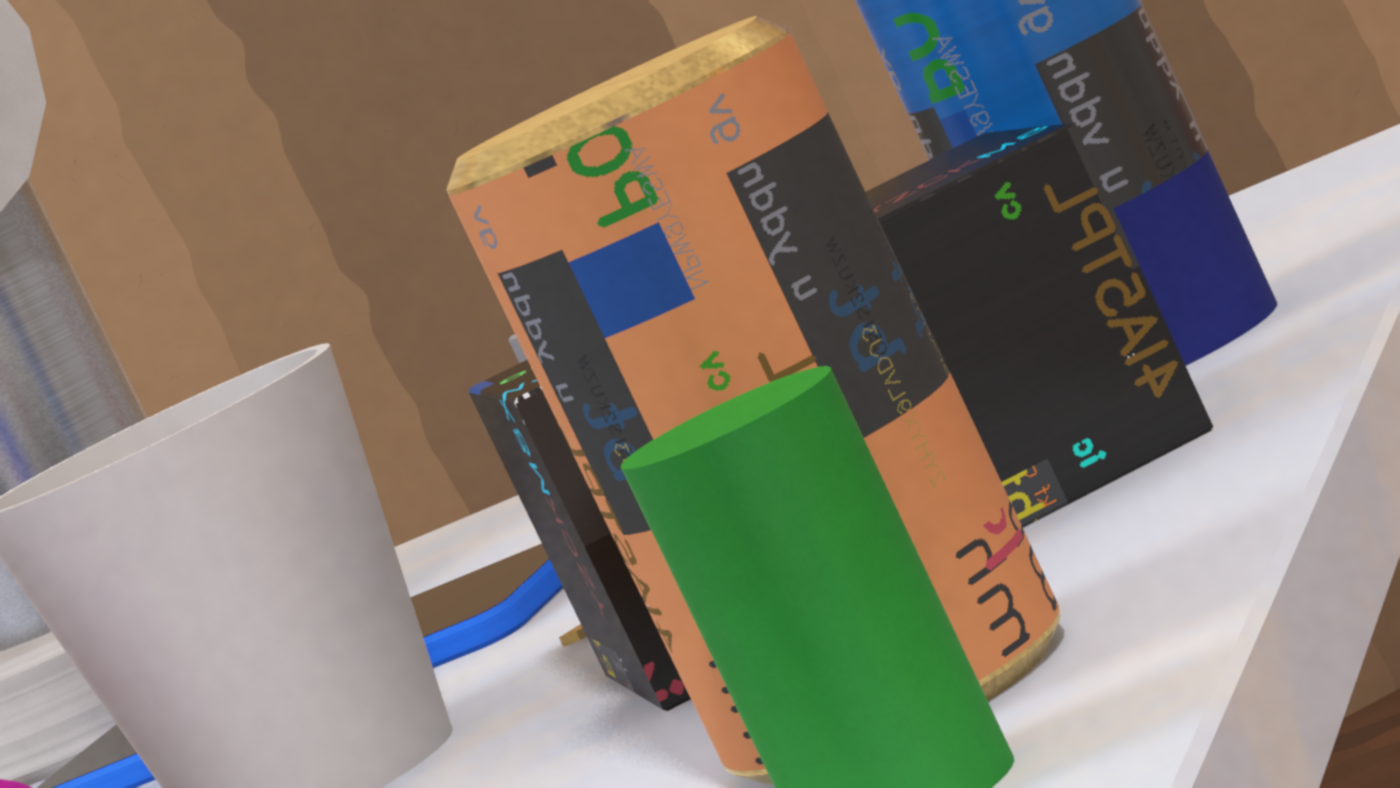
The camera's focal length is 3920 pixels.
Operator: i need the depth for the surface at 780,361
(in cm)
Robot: 65.8
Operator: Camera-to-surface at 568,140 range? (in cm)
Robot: 65.3
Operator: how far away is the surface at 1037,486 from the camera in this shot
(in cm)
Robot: 80.3
